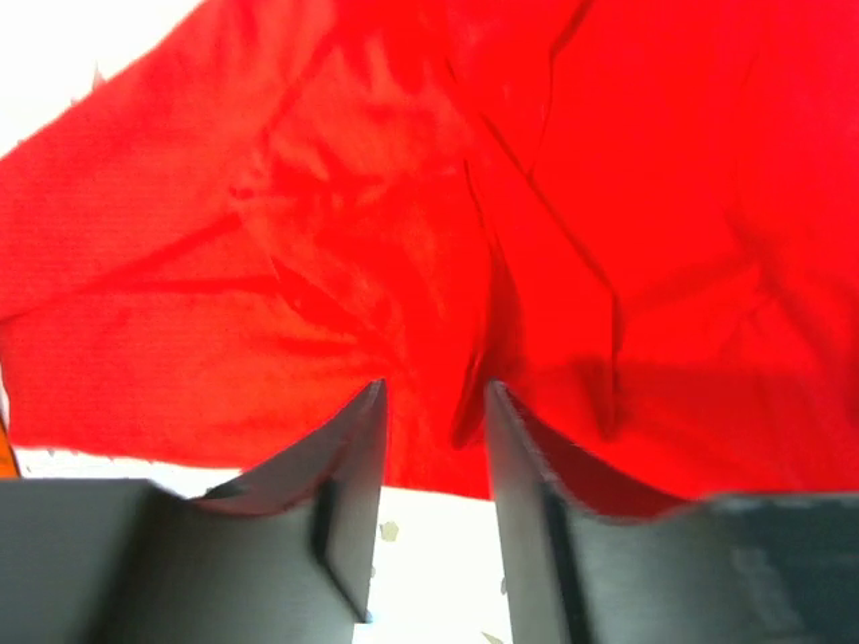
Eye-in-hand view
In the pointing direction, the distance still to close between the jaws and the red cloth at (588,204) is 6.9 centimetres.
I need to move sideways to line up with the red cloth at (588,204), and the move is 5.3 centimetres right.
